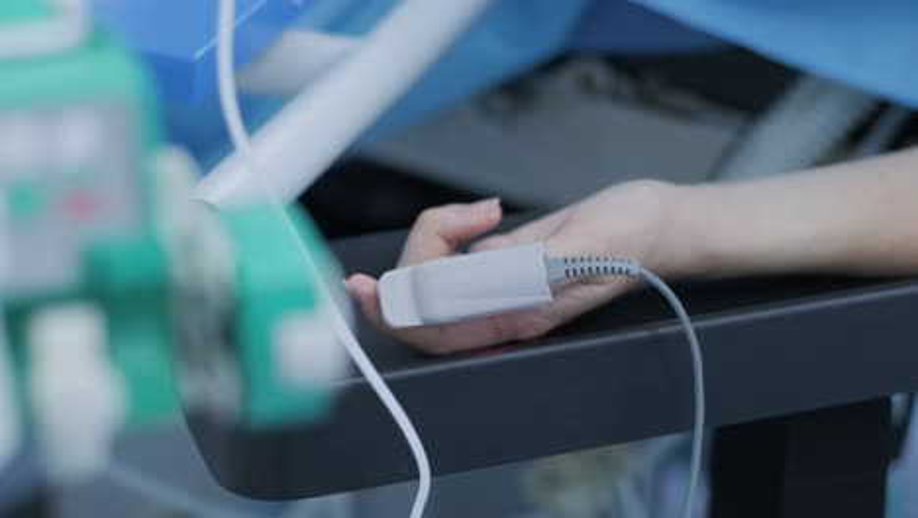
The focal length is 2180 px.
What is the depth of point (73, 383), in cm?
55.9
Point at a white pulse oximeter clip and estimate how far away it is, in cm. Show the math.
Location: (465, 287)
Edge pixels: (381, 301), (546, 271)
Size in pixels = sqrt((546 - 381)^2 + (301 - 271)^2) = 168 px
Real size ≈ 6.0 cm
Depth = focal length * real size / size in pixels = 2180 * 6.0 / 168 = 77.9 cm
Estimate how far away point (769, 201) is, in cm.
91.4
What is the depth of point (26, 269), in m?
0.561
